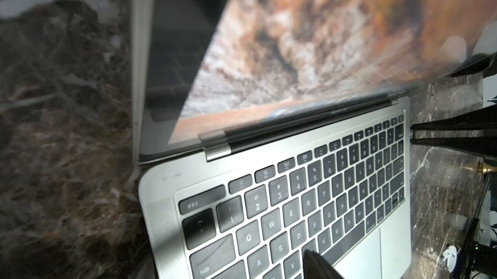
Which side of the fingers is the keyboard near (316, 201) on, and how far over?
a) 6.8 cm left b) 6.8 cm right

b

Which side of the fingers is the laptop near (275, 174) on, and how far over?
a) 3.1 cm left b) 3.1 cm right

b

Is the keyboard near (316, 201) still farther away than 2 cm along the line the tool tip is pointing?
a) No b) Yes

b

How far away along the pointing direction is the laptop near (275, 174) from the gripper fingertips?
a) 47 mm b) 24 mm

a

